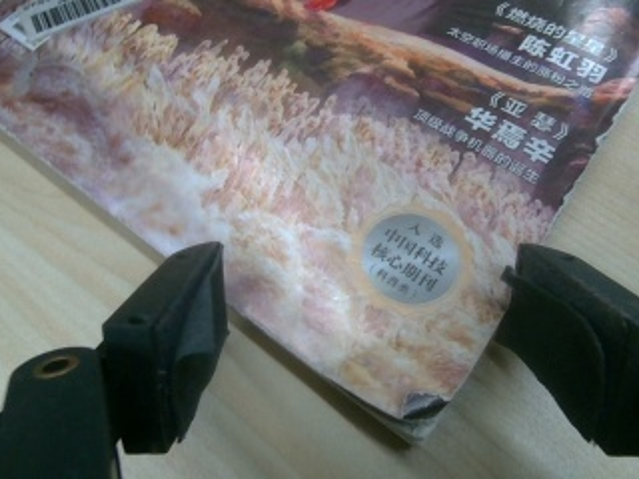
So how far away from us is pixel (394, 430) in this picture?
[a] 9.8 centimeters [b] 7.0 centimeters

a

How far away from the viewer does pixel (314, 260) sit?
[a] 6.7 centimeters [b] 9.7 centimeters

b

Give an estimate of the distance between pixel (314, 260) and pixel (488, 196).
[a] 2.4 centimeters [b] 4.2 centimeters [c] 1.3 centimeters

b

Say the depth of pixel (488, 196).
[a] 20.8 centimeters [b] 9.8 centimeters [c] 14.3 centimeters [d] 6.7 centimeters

b

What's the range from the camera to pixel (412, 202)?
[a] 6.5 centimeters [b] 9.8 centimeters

b

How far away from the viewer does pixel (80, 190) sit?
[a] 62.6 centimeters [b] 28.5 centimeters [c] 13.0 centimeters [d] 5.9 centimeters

c

